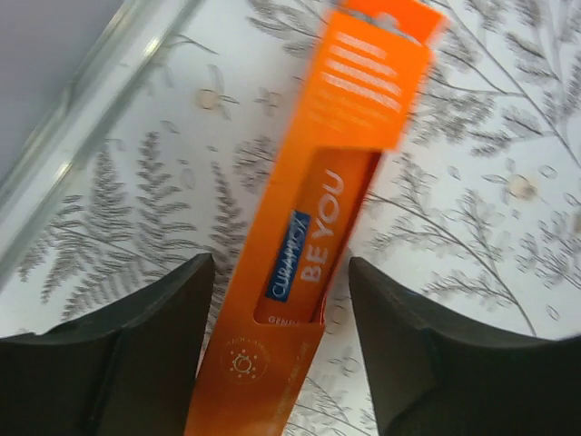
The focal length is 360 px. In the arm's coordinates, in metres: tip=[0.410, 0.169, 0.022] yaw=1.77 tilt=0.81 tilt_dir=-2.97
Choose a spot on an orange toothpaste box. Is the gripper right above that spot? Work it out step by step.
Orange toothpaste box: pixel (309, 245)
Going straight down, the gripper lands at: (280, 264)
Error right in the image ≈ 0.009 m
Error up in the image ≈ 0.011 m
Image right, in the arm's axes = (cos(yaw), sin(yaw)) = (cos(1.77), sin(1.77)) = (-0.198, 0.980)
Image up, in the arm's axes = (-sin(yaw), cos(yaw)) = (-0.980, -0.198)
Move = error right × image right + error up × image up = 0.009 × (-0.198, 0.980) + 0.011 × (-0.980, -0.198) = (-0.013, 0.007) m
New position = tip + move = (0.410, 0.169) + (-0.013, 0.007) = (0.397, 0.176) m
Distance to move = √((-0.013)² + 0.007²) = 0.015 m
Lined up (within 0.02 m)? 0.015 < 0.02, so yes
